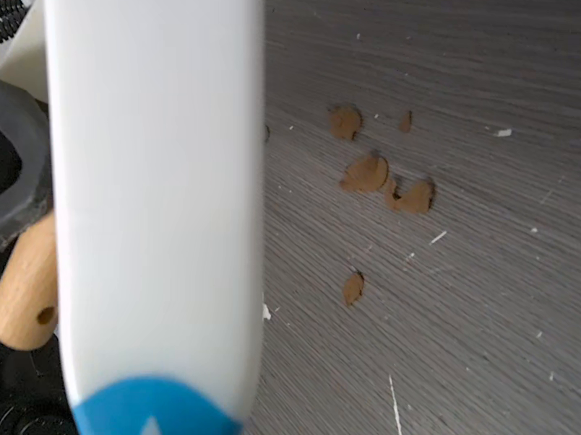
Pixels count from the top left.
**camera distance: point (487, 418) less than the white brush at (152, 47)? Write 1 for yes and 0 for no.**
0

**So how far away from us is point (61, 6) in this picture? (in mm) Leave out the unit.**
54

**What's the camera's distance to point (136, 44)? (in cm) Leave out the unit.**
5.7

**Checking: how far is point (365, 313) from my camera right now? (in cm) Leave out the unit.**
30.7

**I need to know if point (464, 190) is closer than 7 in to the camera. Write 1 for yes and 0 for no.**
0

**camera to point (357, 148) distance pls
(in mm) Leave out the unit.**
325

